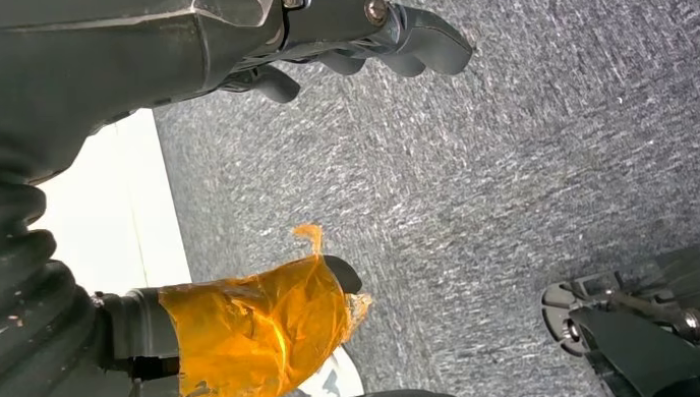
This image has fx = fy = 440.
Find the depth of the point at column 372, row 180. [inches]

33.4

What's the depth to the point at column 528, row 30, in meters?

0.612

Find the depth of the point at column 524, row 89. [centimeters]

62.5

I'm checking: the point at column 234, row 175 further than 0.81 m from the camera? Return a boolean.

True

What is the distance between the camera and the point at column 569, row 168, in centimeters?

59.1

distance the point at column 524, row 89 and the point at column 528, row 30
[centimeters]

8.2

